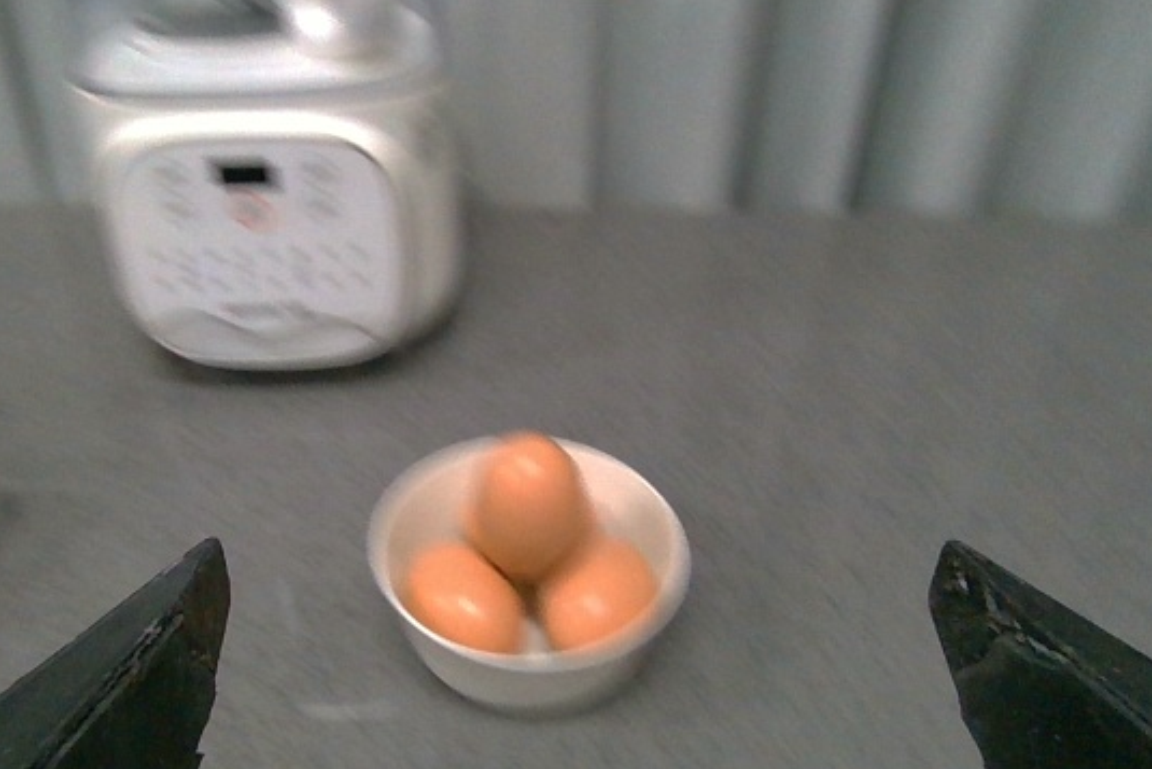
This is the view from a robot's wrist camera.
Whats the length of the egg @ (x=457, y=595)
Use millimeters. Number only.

51

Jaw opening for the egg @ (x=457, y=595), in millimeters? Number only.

30

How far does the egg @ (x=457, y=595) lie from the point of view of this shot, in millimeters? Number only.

312

